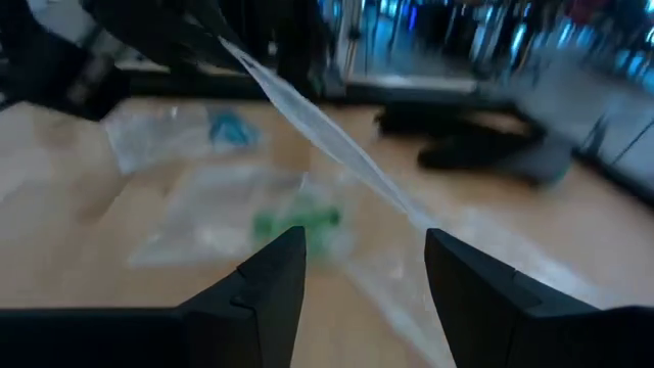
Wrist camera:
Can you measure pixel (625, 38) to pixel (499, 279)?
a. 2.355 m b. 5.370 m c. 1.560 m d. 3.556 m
b. 5.370 m
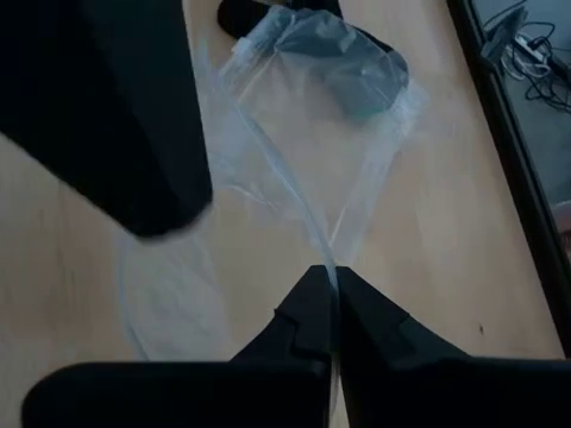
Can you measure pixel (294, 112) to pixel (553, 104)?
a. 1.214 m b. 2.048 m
b. 2.048 m
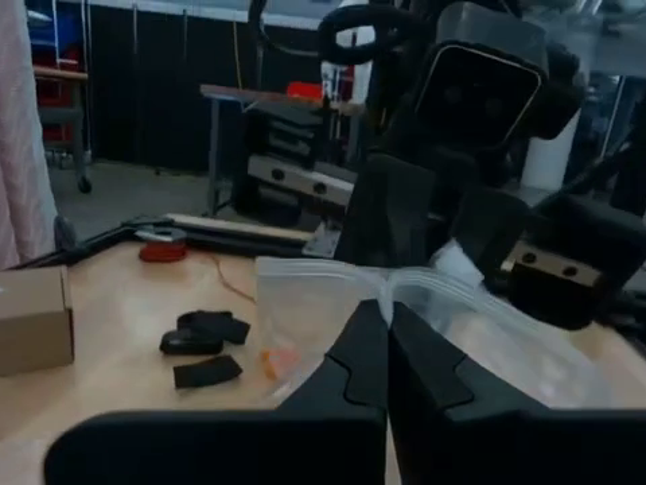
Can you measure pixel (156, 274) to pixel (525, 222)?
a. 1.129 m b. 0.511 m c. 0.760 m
b. 0.511 m
